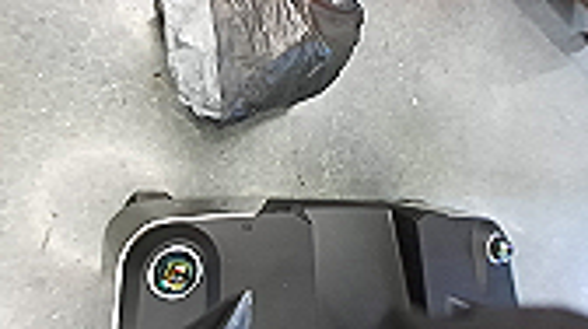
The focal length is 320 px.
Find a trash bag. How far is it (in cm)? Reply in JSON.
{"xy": [260, 50], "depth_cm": 47.5}
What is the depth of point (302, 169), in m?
0.744
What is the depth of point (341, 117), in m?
0.811
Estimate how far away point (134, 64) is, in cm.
60.3
